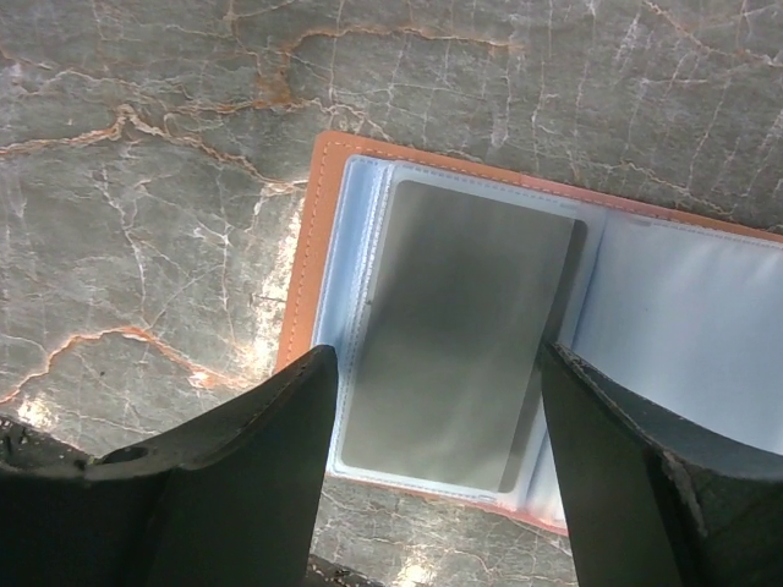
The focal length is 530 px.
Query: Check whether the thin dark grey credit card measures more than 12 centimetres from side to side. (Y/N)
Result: N
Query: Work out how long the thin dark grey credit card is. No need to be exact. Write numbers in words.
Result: nine centimetres
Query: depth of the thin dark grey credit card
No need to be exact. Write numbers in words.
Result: fifteen centimetres
